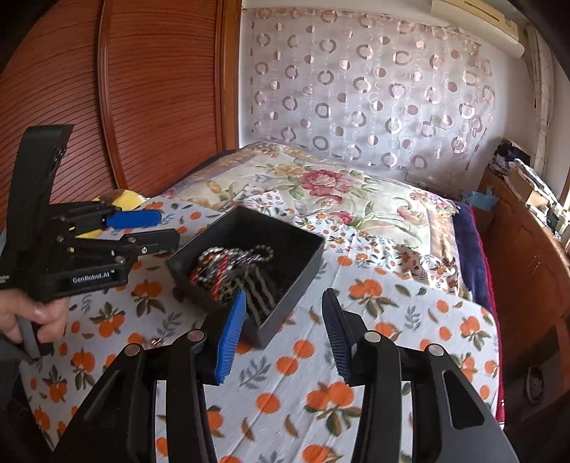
What is the depth value of the spot at (257, 80)?
[1] 68.0 in [2] 38.4 in [3] 21.7 in [4] 12.3 in
Answer:
1
Give me the depth of the box at (303, 271).
[1] 8.1 in [2] 3.9 in
Answer:
1
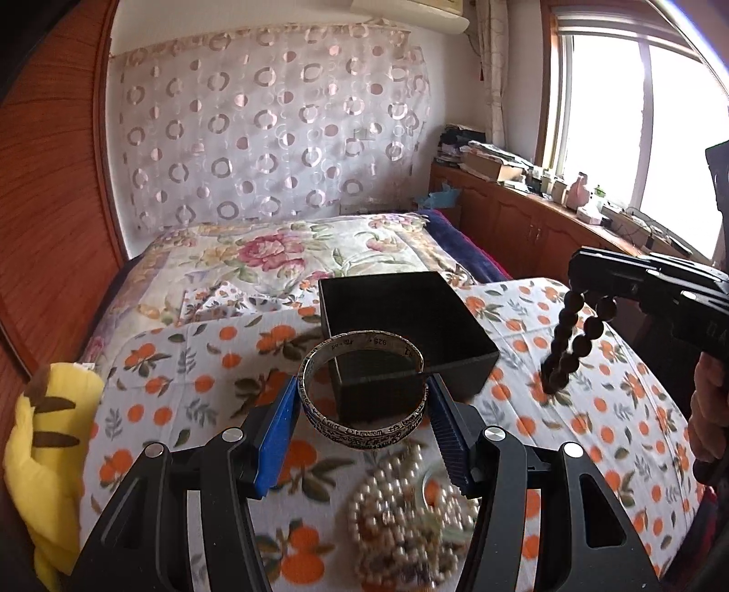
What is the depth value of the cloth at (192, 364)?
[1] 19.3 in [2] 9.6 in [3] 38.8 in [4] 78.2 in
Answer:
2
Give me the depth of the black box at (401, 318).
[1] 19.0 in [2] 11.8 in [3] 49.9 in [4] 30.8 in
Answer:
2
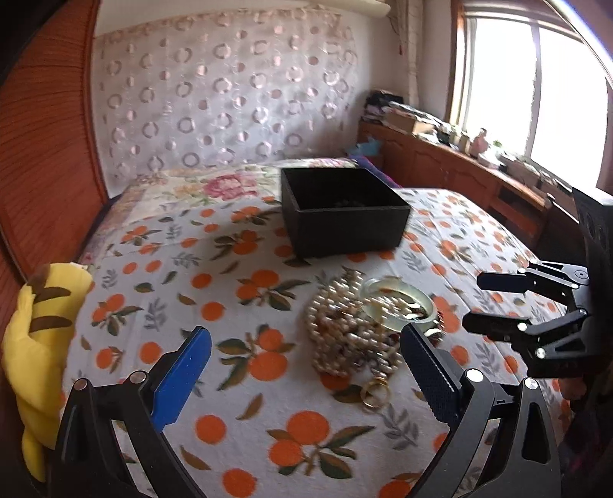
What is the depth value of the spot at (442, 284)?
[1] 6.0 in [2] 8.8 in
Answer:
2
Give me the depth of the spot at (394, 316).
[1] 6.4 in [2] 10.6 in
Answer:
1
